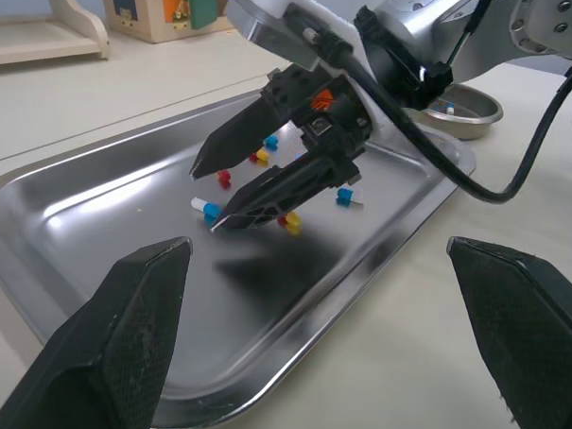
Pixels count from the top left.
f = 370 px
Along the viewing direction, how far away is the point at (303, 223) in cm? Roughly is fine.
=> approximately 24 cm
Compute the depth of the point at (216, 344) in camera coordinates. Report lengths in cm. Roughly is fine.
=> approximately 17 cm
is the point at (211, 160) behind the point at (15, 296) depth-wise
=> yes
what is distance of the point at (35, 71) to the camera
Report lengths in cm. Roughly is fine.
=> approximately 43 cm
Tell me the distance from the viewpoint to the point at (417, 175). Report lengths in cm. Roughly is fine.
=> approximately 30 cm
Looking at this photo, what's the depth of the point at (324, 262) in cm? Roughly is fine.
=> approximately 22 cm
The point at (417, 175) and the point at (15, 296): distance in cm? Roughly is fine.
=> approximately 27 cm
